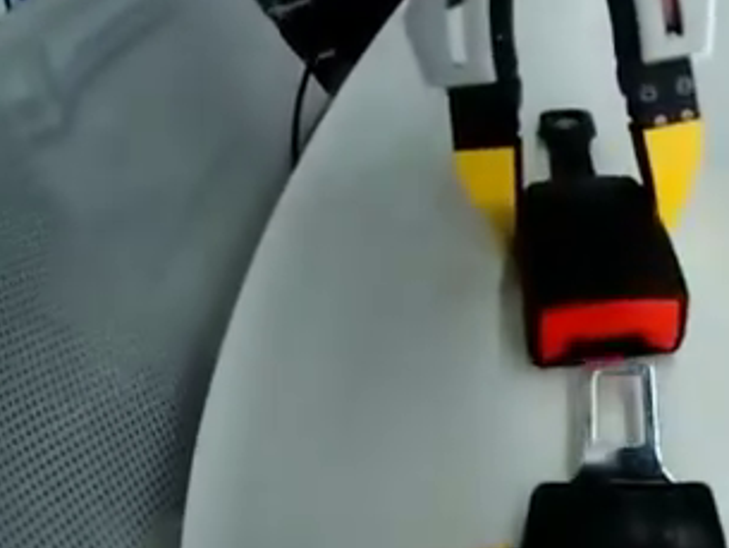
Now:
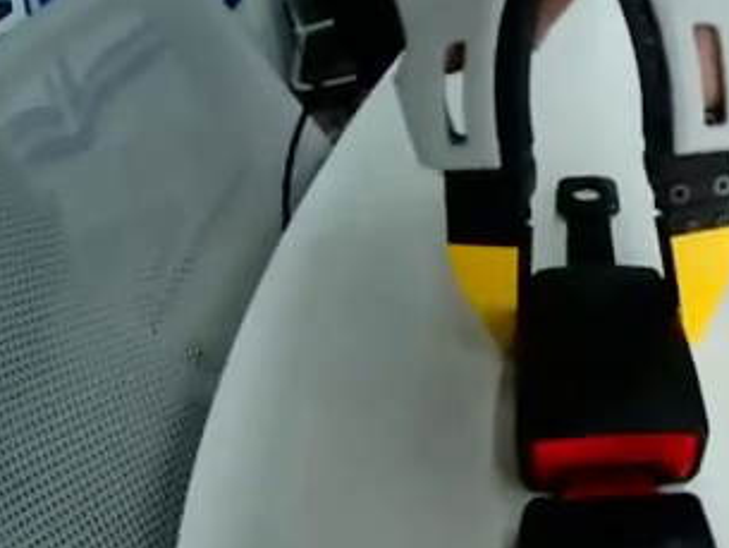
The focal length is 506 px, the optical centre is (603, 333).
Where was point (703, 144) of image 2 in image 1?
[665, 53]
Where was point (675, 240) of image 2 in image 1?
[647, 134]
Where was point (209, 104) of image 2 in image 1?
[219, 59]
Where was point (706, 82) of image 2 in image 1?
[664, 3]
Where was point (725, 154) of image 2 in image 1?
[684, 60]
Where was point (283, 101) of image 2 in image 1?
[287, 58]
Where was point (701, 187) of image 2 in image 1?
[666, 88]
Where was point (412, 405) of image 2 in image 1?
[421, 296]
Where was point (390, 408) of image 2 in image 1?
[402, 300]
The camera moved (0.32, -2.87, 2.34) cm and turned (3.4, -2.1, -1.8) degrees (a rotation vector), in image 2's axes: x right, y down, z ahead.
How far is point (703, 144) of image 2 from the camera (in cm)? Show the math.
Same point in image 1: (665, 53)
Lens distortion: too large to triangulate
Depth by eye ≈ 12.5 cm
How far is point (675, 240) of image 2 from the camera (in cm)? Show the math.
Same point in image 1: (647, 134)
Lens distortion: too large to triangulate
Depth by eye ≈ 14.0 cm
